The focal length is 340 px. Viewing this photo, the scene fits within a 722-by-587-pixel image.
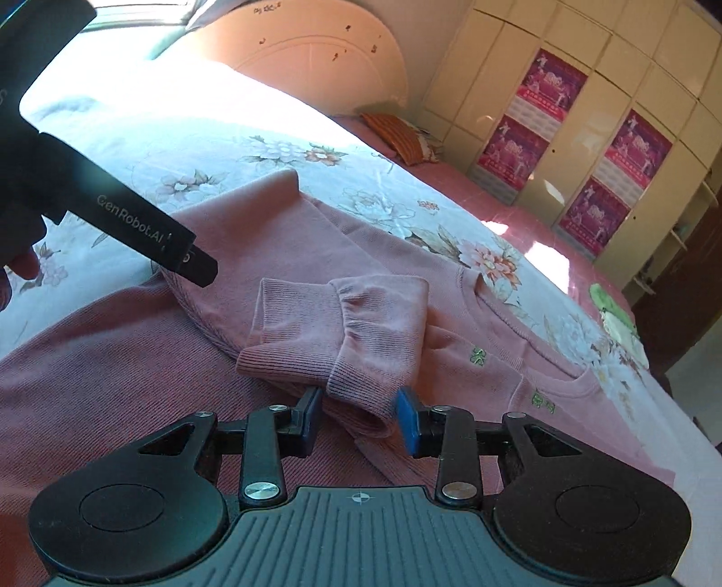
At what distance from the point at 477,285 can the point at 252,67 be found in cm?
122.9

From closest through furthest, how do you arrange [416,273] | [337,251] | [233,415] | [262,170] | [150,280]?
[233,415] → [150,280] → [337,251] → [416,273] → [262,170]

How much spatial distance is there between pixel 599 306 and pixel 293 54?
1.688 meters

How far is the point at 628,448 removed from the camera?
0.855ft

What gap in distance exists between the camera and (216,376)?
18.1cm

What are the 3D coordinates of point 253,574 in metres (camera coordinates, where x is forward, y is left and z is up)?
(0.036, 0.016, -0.038)

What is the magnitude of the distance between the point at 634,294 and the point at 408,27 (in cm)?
270.0

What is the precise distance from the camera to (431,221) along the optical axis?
1.433ft

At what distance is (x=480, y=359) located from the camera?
10.03 inches

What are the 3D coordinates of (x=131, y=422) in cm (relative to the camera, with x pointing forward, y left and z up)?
(14.0, 12.0, -5.8)

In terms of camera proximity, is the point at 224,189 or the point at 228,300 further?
the point at 224,189

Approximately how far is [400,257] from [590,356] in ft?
0.941

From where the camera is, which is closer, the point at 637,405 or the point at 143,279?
the point at 143,279

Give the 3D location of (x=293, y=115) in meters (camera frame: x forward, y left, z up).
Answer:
(0.545, 0.129, 0.368)

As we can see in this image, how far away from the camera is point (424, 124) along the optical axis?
2.328 m

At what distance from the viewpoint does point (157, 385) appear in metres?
0.161

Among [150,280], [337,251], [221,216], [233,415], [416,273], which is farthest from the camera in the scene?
[416,273]

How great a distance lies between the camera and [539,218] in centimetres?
221.3

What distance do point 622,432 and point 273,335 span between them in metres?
0.374

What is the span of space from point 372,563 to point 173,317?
202mm

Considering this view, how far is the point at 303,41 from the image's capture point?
105.0 centimetres

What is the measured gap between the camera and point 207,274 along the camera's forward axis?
0.163 metres

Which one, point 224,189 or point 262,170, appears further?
point 262,170
